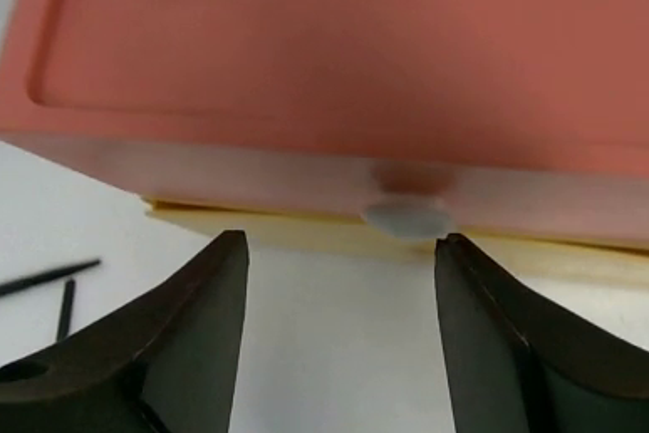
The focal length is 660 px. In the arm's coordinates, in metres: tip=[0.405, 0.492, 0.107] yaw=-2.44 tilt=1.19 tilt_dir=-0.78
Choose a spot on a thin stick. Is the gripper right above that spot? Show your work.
Thin stick: at (47, 277)
Where the gripper would land: (403, 302)
Offset right in the image ≈ -0.159 m
Offset up in the image ≈ 0.014 m
Image right, in the arm's axes = (cos(yaw), sin(yaw)) = (cos(-2.44), sin(-2.44)) = (-0.764, -0.645)
Image up, in the arm's axes = (-sin(yaw), cos(yaw)) = (0.645, -0.764)
Move = offset right × image right + offset up × image up = -0.159 × (-0.764, -0.645) + 0.014 × (0.645, -0.764) = (0.131, 0.092) m
New position = tip + move = (0.405, 0.492) + (0.131, 0.092) = (0.536, 0.584) m
Distance to move = √(0.131² + 0.092²) = 0.160 m
Lined up (within 0.02 m)? 0.160 ≥ 0.02, so no
